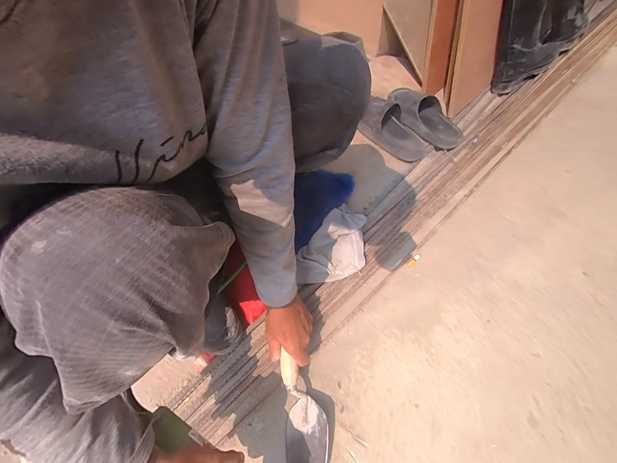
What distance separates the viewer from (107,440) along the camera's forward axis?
27.0 centimetres

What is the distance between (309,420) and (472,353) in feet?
1.081

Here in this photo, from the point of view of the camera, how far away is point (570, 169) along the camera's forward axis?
0.729m

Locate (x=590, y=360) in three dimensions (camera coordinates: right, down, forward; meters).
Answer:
(0.525, 0.240, 0.489)

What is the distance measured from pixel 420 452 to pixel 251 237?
455 mm

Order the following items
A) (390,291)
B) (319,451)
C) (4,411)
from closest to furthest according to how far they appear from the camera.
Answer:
(4,411), (319,451), (390,291)

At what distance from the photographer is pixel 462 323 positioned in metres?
0.530

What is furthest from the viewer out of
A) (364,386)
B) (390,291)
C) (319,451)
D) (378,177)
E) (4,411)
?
(378,177)

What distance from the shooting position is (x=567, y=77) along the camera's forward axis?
2.988 ft

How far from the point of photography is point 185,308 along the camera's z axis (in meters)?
0.183

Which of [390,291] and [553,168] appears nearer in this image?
[390,291]

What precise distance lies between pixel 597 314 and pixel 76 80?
2.793 feet

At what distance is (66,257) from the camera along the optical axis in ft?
0.470

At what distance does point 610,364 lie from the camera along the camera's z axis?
48.6cm

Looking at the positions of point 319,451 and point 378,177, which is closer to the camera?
point 319,451

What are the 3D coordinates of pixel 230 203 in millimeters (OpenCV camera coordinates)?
(-102, -37, 343)

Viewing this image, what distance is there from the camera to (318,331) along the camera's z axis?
0.544 m

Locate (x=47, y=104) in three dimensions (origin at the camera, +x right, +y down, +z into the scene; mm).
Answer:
(-152, -73, 152)

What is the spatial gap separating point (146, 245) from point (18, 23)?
0.116 meters

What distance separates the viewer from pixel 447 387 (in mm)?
480

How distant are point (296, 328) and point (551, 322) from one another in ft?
1.683

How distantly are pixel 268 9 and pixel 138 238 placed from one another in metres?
0.209

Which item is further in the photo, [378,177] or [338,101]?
[378,177]
